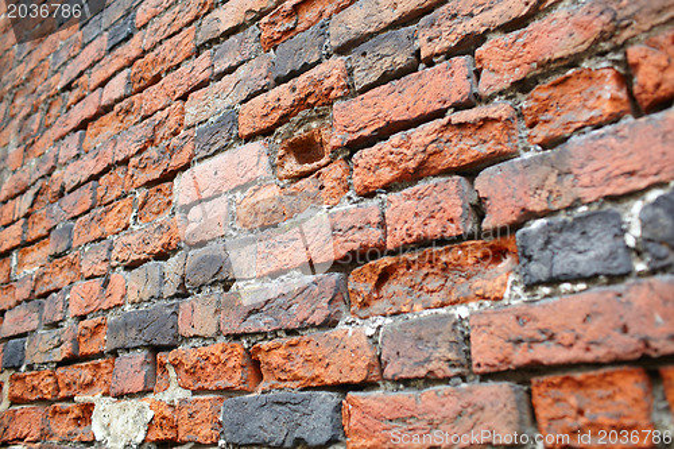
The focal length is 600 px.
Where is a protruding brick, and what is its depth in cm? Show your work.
Position in the image: (436, 281)
Endpoints: (349, 295), (516, 260)
Size in the image = sqrt((516 - 349)^2 + (295 - 260)^2) = 171 px
Real size ≈ 19.0 cm
Distance = focal length * real size / size in the image = 600 * 19.0 / 171 = 66.7 cm
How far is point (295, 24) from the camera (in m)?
0.87
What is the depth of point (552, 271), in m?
0.60
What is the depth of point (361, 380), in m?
0.68
